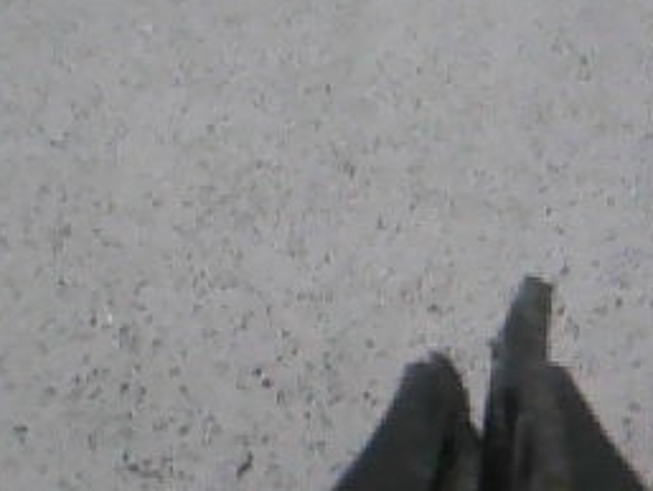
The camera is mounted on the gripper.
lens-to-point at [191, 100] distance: 44.6 centimetres.
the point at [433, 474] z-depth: 9.7 centimetres.
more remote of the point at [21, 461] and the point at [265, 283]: The point at [265, 283].
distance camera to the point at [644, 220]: 36.7 centimetres.
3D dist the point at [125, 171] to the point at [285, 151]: 5.0 centimetres.
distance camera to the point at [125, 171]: 40.1 centimetres.
